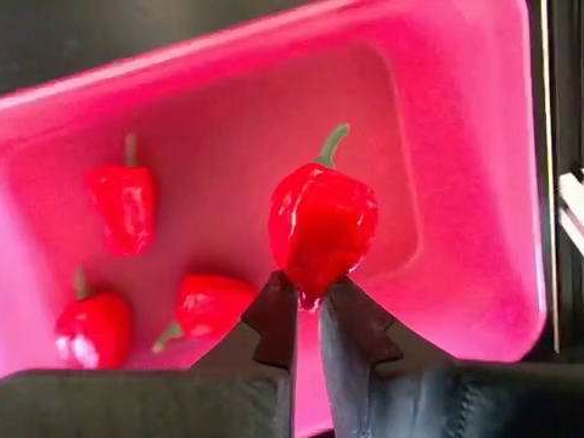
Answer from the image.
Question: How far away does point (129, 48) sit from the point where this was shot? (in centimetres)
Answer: 14.6

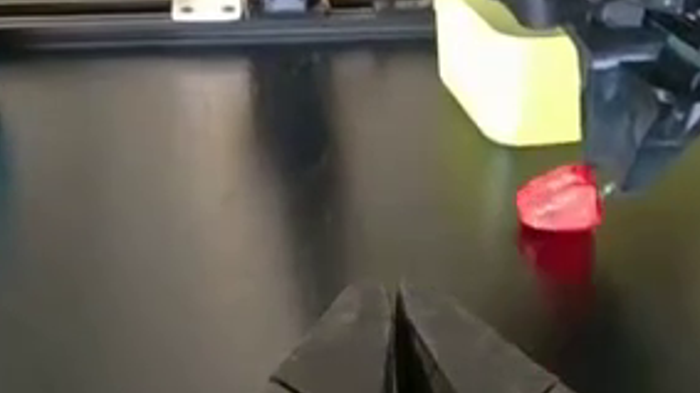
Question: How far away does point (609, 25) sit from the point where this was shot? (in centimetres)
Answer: 28.8

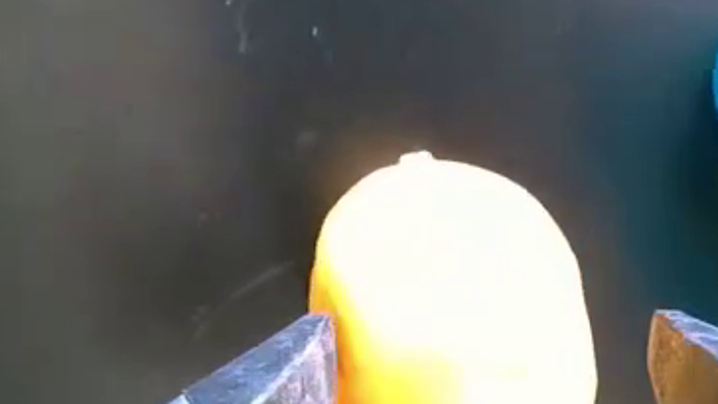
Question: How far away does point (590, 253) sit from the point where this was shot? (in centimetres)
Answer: 16.2

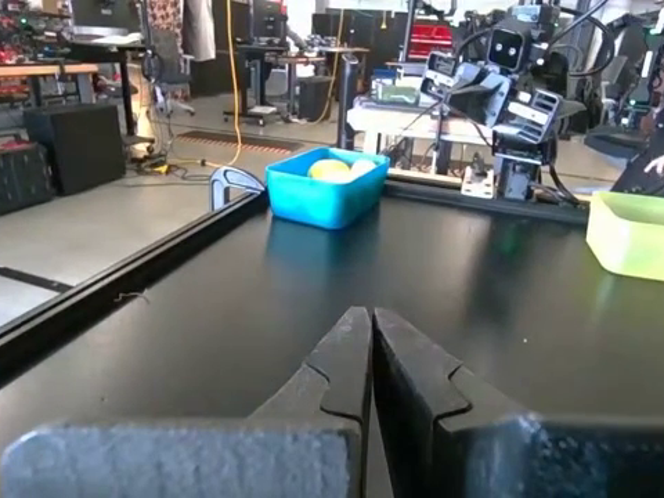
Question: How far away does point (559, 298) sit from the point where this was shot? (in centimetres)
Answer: 44.6

